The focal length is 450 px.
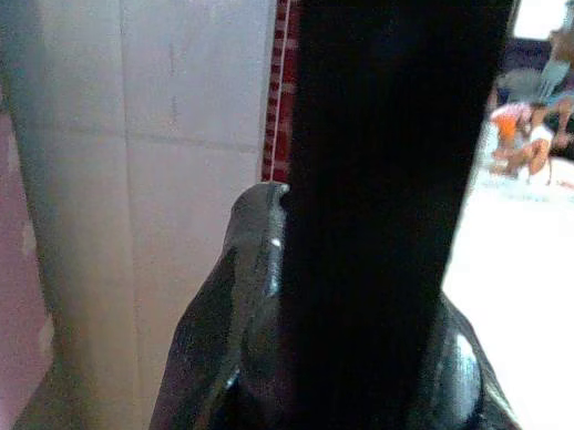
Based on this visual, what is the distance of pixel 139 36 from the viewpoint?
533 mm

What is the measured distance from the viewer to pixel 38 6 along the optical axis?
523 millimetres

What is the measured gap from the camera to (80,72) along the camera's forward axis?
0.558 meters

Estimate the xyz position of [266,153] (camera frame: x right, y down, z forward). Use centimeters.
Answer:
(-2.7, -8.0, 58.9)

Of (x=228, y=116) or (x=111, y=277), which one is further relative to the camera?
(x=111, y=277)

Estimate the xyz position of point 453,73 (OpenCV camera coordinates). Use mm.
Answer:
(18, -15, 48)

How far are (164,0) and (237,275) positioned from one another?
531 mm

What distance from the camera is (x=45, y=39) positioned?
1.773 feet

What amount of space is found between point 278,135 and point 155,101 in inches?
6.43

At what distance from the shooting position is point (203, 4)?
1.680 feet

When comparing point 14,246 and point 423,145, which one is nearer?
point 423,145

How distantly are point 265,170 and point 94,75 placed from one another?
0.247 m

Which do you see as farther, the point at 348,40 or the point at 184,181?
the point at 184,181

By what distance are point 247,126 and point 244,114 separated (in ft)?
0.054

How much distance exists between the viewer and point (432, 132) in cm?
5.0

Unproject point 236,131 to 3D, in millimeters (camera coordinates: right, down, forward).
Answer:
(-66, -108, 580)

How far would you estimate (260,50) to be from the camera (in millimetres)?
530

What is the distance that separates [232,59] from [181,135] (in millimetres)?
122

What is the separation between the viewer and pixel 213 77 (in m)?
0.550

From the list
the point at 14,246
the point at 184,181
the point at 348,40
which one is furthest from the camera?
the point at 184,181

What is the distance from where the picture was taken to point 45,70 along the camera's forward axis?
55.8cm

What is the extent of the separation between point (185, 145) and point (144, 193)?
0.322 feet

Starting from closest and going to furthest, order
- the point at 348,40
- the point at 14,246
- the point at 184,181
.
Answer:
1. the point at 348,40
2. the point at 14,246
3. the point at 184,181
